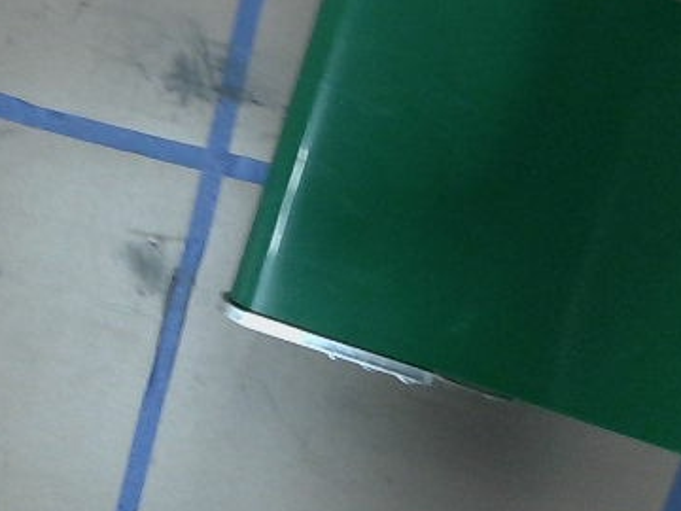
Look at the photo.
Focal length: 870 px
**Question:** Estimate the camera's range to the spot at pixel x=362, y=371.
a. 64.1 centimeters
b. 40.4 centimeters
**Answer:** b

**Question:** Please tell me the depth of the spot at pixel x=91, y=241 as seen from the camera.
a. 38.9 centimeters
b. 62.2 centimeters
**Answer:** a

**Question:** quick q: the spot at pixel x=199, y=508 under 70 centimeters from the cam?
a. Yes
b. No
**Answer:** a

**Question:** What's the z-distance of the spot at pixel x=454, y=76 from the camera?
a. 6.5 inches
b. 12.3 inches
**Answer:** b

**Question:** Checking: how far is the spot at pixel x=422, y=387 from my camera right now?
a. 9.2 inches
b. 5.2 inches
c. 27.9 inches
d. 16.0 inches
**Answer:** d

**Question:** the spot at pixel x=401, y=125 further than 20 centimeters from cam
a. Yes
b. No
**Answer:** a

